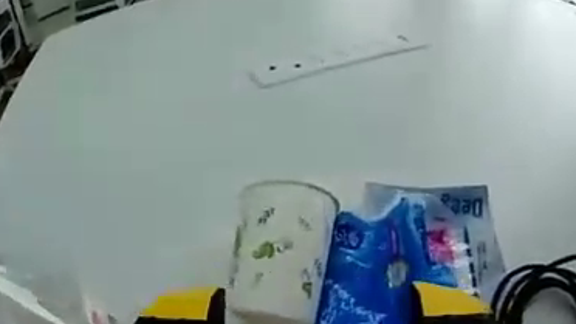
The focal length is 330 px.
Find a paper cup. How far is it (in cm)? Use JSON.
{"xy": [287, 216], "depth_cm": 17.9}
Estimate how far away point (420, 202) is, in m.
0.202
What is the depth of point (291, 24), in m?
0.548
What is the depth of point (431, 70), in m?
0.429
